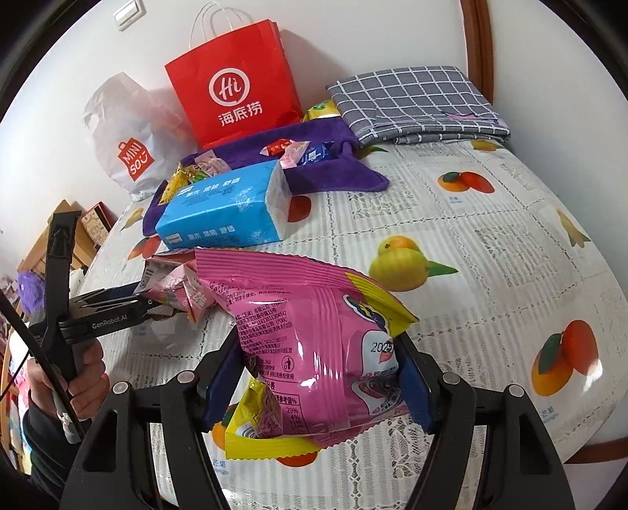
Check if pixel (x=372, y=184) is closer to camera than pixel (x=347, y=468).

no

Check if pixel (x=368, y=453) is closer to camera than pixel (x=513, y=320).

yes

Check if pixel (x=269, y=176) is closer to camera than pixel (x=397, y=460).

no

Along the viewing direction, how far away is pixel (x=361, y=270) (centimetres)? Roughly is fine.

21

